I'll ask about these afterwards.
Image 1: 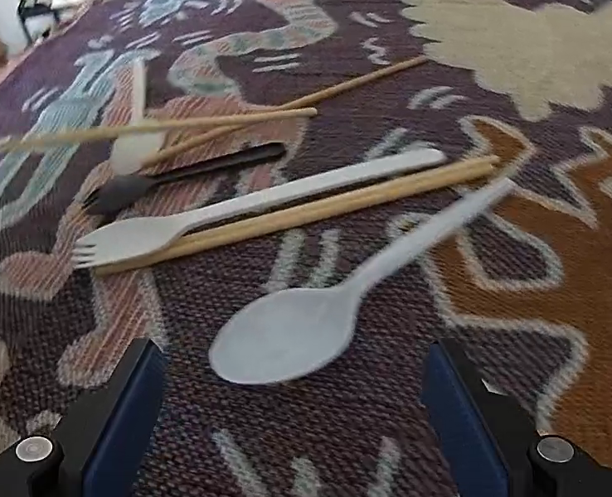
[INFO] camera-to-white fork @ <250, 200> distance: 23.8 cm
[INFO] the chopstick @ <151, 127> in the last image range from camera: 29.4 cm
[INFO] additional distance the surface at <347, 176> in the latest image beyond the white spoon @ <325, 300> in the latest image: 5.1 cm
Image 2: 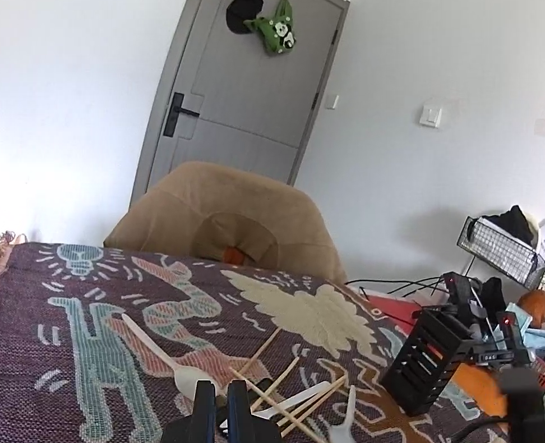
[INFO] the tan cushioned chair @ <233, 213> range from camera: 84.3 cm
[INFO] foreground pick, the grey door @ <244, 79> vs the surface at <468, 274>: the surface at <468, 274>
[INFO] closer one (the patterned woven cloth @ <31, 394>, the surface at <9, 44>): the patterned woven cloth @ <31, 394>
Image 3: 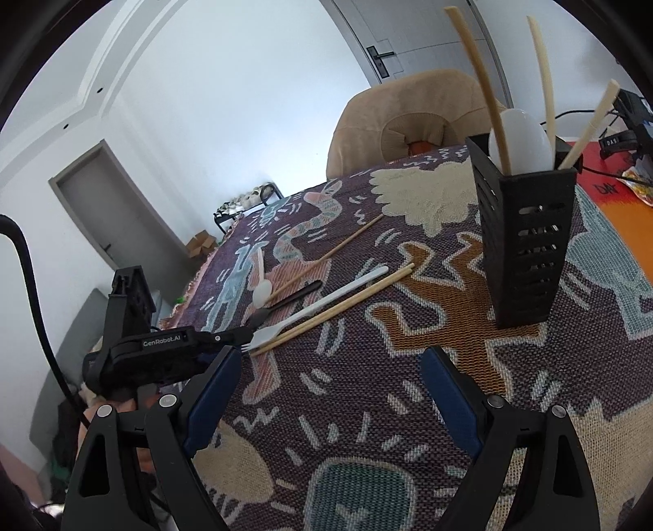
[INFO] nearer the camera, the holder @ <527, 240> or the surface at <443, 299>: the holder @ <527, 240>
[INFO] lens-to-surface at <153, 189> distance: 215.1 cm
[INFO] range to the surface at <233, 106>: 144.2 cm
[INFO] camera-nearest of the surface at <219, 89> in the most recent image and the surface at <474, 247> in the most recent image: the surface at <474, 247> in the most recent image
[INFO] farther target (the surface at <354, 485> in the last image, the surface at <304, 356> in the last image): the surface at <304, 356> in the last image
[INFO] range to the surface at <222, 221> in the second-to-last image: 82.7 cm
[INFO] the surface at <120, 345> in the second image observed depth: 32.1 cm
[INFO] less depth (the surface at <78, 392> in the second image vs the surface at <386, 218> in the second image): the surface at <78, 392> in the second image
